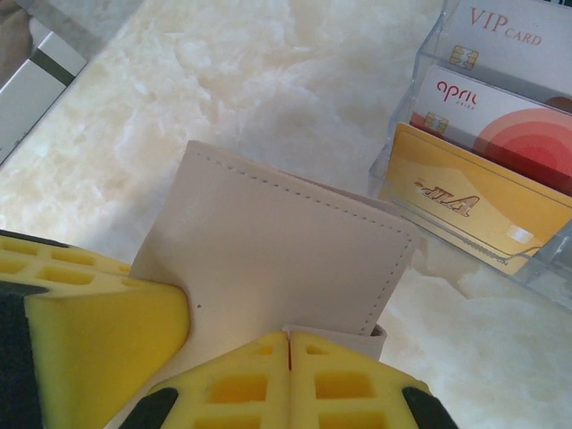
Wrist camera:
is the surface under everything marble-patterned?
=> Yes, it's marble-patterned.
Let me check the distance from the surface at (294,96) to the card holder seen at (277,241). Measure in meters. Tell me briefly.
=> Just about 0.203 m.
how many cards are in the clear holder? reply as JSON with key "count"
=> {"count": 3}
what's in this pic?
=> A beige stitched leather-like wallet lies on a marbled surface next to a clear holder of cards, with yellow gripper fingers at the bottom and left.
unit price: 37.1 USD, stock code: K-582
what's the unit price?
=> The unit price is 37.1 USD.
